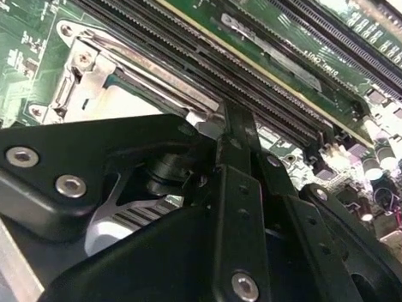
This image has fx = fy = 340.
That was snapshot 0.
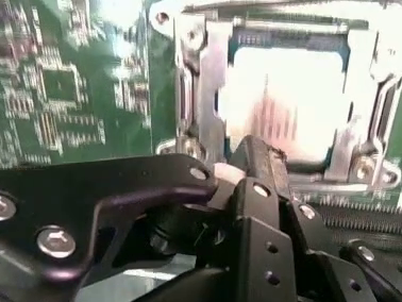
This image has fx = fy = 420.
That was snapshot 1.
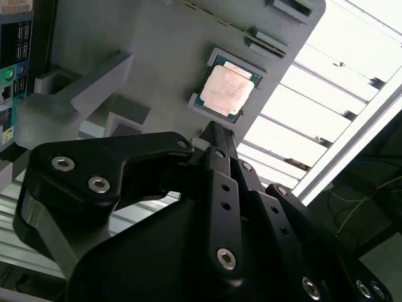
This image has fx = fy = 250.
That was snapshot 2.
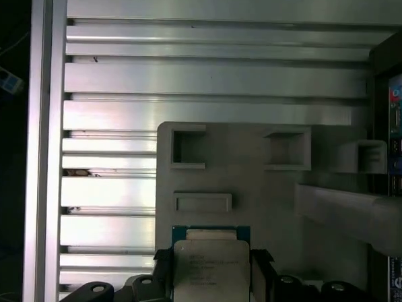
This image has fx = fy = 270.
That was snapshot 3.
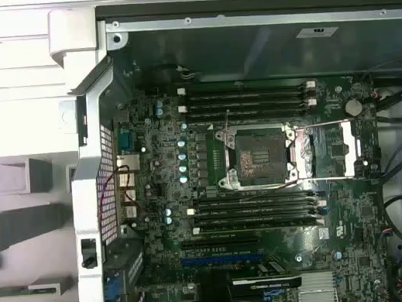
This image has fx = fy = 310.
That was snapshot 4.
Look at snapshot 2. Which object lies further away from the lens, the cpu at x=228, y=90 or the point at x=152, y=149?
cpu at x=228, y=90

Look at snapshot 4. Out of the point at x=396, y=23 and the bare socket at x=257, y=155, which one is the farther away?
bare socket at x=257, y=155

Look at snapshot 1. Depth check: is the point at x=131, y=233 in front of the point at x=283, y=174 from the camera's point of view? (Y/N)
Y

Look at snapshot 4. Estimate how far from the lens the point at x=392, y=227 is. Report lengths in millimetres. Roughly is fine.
350

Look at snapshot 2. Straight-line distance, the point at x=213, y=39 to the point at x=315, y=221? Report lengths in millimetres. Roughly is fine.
187

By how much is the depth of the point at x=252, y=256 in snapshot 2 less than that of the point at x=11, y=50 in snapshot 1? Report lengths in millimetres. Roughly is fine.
91

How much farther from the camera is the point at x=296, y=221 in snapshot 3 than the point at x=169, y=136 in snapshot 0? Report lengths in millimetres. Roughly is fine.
161

